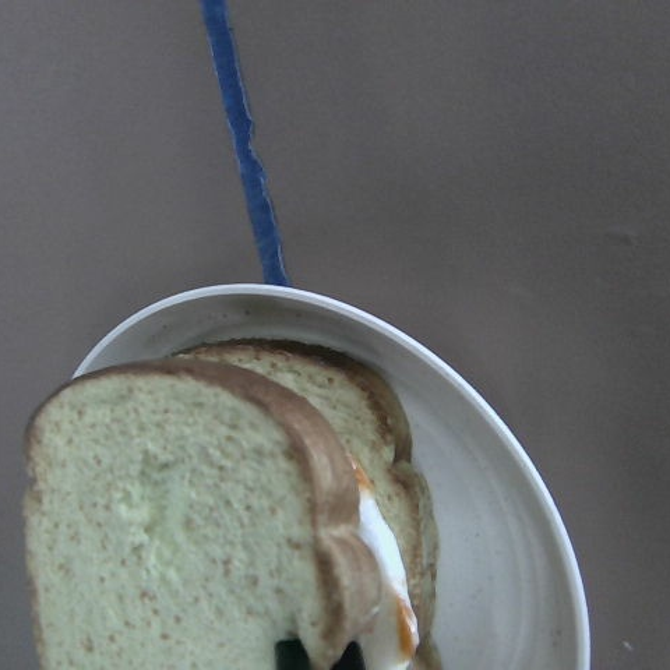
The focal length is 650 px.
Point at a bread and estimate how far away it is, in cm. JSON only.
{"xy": [193, 501], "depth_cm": 14.1}
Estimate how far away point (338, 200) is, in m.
0.217
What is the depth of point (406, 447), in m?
0.207
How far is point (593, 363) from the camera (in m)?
0.188
